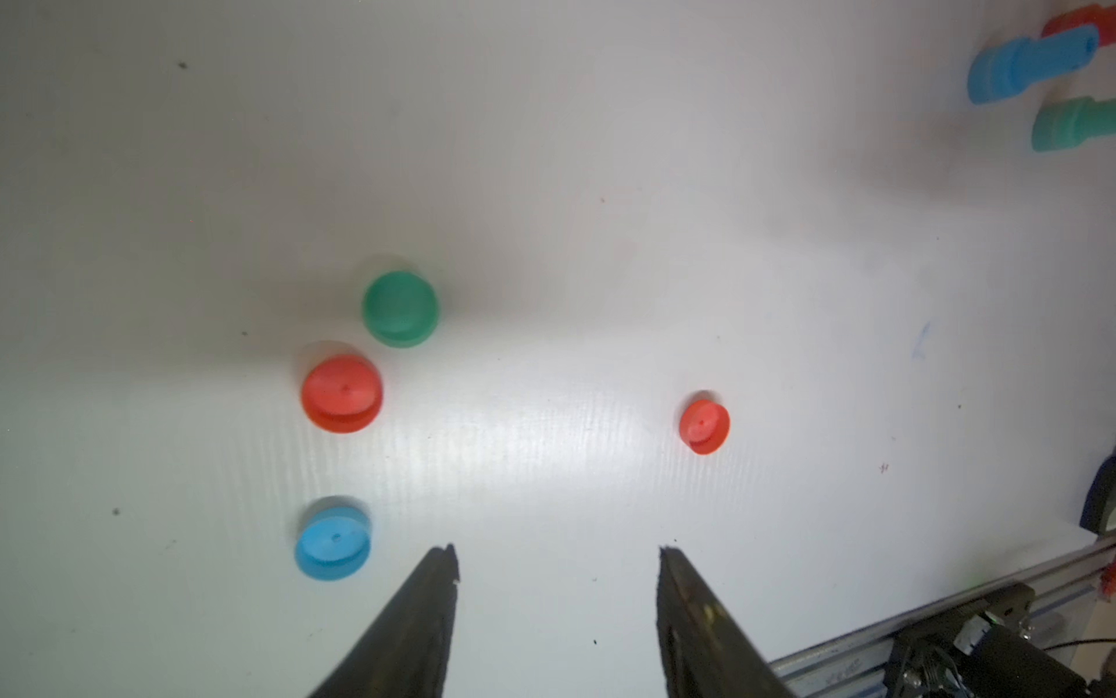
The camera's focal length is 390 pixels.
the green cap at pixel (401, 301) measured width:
3 cm.
